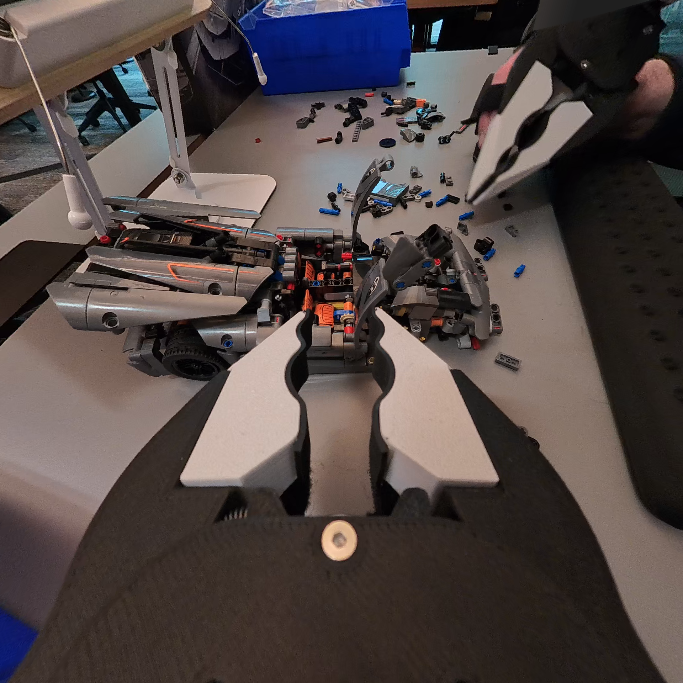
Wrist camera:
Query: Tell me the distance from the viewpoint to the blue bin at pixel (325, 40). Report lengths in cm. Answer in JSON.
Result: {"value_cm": 48.8}
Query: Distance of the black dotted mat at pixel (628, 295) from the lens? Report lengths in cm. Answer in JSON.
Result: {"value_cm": 21.3}
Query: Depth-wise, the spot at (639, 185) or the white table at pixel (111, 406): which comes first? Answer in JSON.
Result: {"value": "white table at pixel (111, 406)"}
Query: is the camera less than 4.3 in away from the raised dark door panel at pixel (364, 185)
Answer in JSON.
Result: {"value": false}
